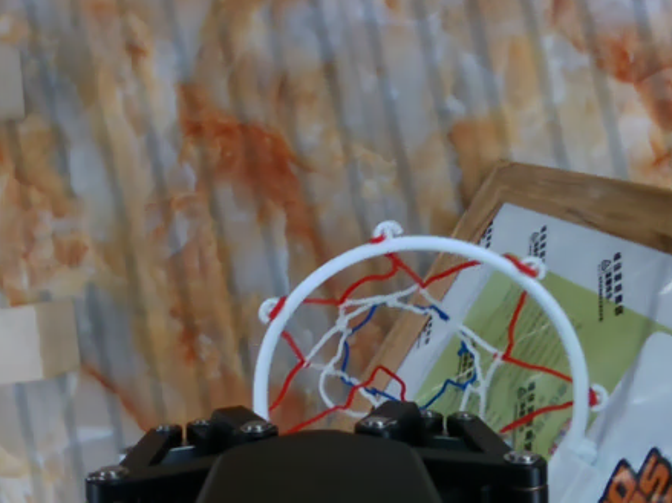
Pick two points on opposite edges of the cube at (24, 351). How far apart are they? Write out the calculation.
Actual size: about 5.8 cm
Endpoints: (18, 307), (29, 381)
Size in the image = sqrt((29 - 18)^2 + (381 - 307)^2) = 75 px
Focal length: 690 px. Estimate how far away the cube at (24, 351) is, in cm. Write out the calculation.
Depth = focal length * actual size / size in the image = 690 * 5.8 / 75 = 53.4 cm
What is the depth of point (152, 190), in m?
0.59
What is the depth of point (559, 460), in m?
0.31
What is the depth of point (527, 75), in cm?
54.3
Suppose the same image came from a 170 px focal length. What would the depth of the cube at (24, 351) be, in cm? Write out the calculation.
Depth = focal length * actual size / size in the image = 170 * 5.8 / 75 = 13.1 cm
